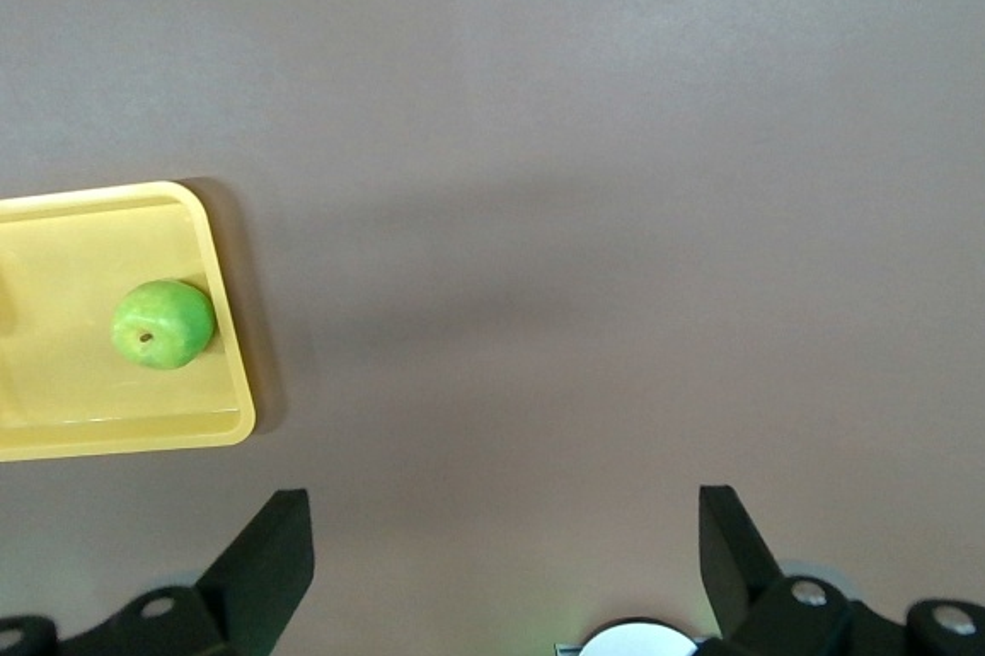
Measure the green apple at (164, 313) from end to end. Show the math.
True size ≈ 8.0 cm
Edges: (164, 280), (164, 368)
Apparent size = 368 - 280 = 88 px
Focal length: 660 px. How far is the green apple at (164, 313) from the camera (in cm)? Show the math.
Distance from the camera = focal length · true size / apparent size = 660 · 8.0 / 88 = 60.0 cm
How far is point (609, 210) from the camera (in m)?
0.590
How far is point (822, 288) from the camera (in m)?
0.593
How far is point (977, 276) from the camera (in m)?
0.579
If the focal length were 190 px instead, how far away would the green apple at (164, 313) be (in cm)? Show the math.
Distance from the camera = focal length · true size / apparent size = 190 · 8.0 / 88 = 17.3 cm
